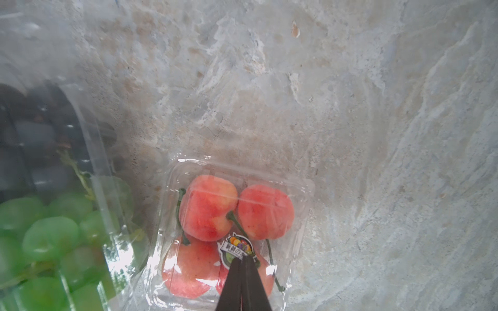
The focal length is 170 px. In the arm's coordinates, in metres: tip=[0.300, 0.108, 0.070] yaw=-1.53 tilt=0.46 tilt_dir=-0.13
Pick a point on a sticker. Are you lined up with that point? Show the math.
Sticker: pixel (236, 246)
Where the gripper would land: (239, 246)
Error right in the image ≈ -0.003 m
Error up in the image ≈ 0.001 m
Image right, in the arm's axes = (cos(yaw), sin(yaw)) = (cos(-1.53), sin(-1.53)) = (0.041, -0.999)
Image up, in the arm's axes = (-sin(yaw), cos(yaw)) = (0.999, 0.041)
Move = error right · image right + error up · image up = -0.003 · (0.041, -0.999) + 0.001 · (0.999, 0.041) = (0.001, 0.003) m
Goal = tip + move = (0.300, 0.108) + (0.001, 0.003) = (0.301, 0.111) m
Length of the move = √(0.001² + 0.003²) = 0.003 m
Lined up (within 0.02 m)? 0.003 < 0.02, so yes
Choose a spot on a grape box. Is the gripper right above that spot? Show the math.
Grape box: pixel (48, 236)
Where the gripper would land: (239, 246)
Error right in the image ≈ -0.093 m
Error up in the image ≈ 0.020 m
Image right, in the arm's axes = (cos(yaw), sin(yaw)) = (cos(-1.53), sin(-1.53)) = (0.041, -0.999)
Image up, in the arm's axes = (-sin(yaw), cos(yaw)) = (0.999, 0.041)
Move = error right · image right + error up · image up = -0.093 · (0.041, -0.999) + 0.020 · (0.999, 0.041) = (0.016, 0.094) m
Goal = tip + move = (0.300, 0.108) + (0.016, 0.094) = (0.316, 0.202) m
Length of the move = √(0.016² + 0.094²) = 0.095 m
Lined up (within 0.02 m)? 0.095 ≥ 0.02, so no
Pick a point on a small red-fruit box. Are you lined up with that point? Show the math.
Small red-fruit box: pixel (210, 207)
Where the gripper would land: (239, 246)
Error right in the image ≈ -0.020 m
Error up in the image ≈ 0.024 m
Image right, in the arm's axes = (cos(yaw), sin(yaw)) = (cos(-1.53), sin(-1.53)) = (0.041, -0.999)
Image up, in the arm's axes = (-sin(yaw), cos(yaw)) = (0.999, 0.041)
Move = error right · image right + error up · image up = -0.020 · (0.041, -0.999) + 0.024 · (0.999, 0.041) = (0.023, 0.021) m
Goal = tip + move = (0.300, 0.108) + (0.023, 0.021) = (0.323, 0.129) m
Length of the move = √(0.023² + 0.021²) = 0.031 m
Lined up (within 0.02 m)? 0.031 ≥ 0.02, so no
